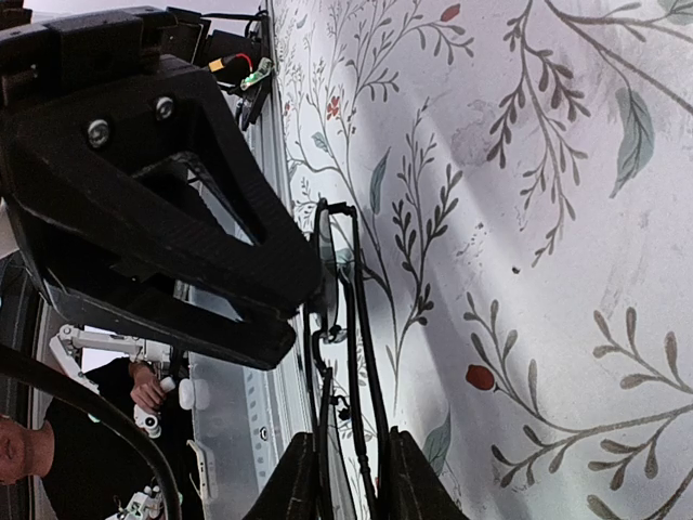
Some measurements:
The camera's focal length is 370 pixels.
further back: point x=401, y=234 or point x=130, y=115:
point x=401, y=234
3D dist point x=515, y=414 to point x=632, y=25:
0.106 m
Euclidean distance point x=392, y=241 to point x=130, y=115:
0.101 m
point x=515, y=414 or point x=392, y=241 in front:
point x=515, y=414
depth of point x=632, y=25:
0.060 m
depth of point x=639, y=73:
0.061 m
